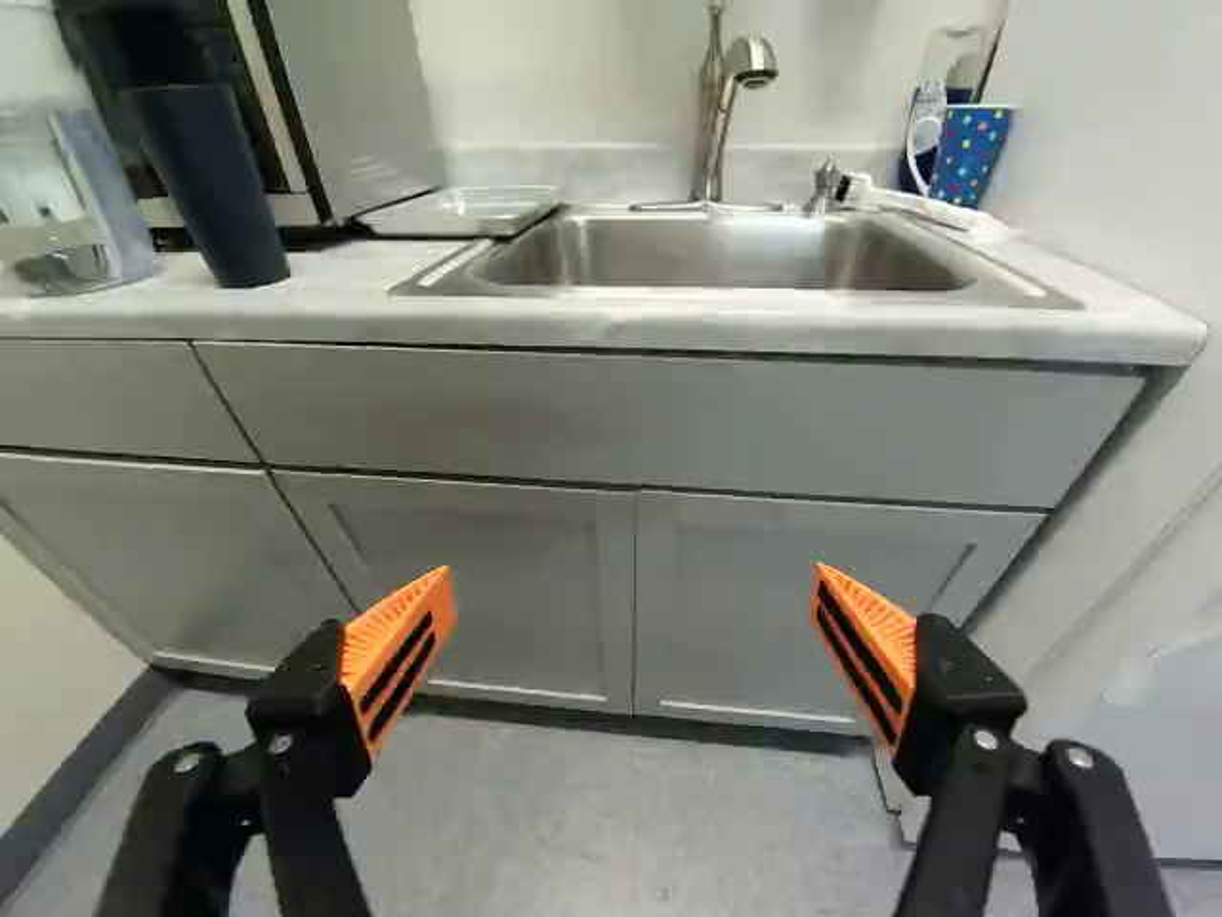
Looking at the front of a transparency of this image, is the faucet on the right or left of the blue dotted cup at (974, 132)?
left
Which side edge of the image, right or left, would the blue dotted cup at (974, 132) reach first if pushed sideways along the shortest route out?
right
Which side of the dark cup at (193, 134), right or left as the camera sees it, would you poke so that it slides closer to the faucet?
left
